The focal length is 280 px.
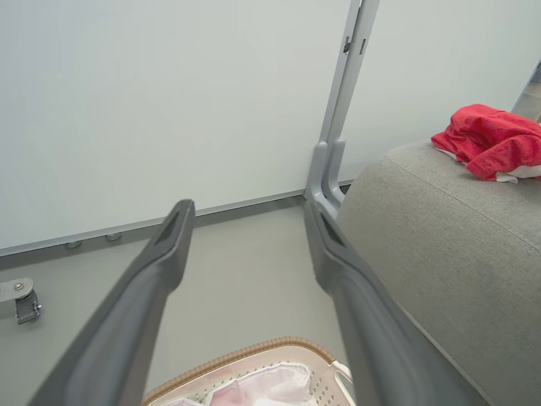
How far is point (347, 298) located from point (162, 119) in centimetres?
55.1

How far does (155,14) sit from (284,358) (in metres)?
0.585

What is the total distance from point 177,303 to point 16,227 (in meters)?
0.367

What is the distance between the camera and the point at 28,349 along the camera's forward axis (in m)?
0.444

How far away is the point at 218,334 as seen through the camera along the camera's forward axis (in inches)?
21.11

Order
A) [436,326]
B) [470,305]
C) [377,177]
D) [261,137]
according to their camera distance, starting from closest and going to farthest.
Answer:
[470,305] < [436,326] < [377,177] < [261,137]

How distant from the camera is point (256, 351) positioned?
0.382 metres

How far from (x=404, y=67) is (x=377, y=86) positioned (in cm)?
9.4

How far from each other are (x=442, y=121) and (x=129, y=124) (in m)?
1.020

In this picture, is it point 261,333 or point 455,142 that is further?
point 261,333

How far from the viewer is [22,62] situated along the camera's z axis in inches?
14.52

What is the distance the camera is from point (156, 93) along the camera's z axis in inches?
19.58

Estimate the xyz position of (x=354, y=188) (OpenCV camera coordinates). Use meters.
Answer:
(0.172, -0.032, 0.584)

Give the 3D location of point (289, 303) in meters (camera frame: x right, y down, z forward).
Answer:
(0.042, 0.222, 0.618)

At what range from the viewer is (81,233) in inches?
22.83

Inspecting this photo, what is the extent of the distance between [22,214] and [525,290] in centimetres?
82.7

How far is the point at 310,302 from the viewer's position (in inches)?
24.80

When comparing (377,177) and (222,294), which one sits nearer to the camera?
(377,177)

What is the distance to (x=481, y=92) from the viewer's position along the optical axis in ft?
3.340

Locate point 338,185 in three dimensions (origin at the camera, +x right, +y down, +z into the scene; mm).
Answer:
(228, -59, 942)

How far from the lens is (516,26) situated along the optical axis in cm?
90.6

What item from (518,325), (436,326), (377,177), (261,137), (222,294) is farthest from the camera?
(261,137)

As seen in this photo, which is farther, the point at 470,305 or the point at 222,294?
the point at 222,294
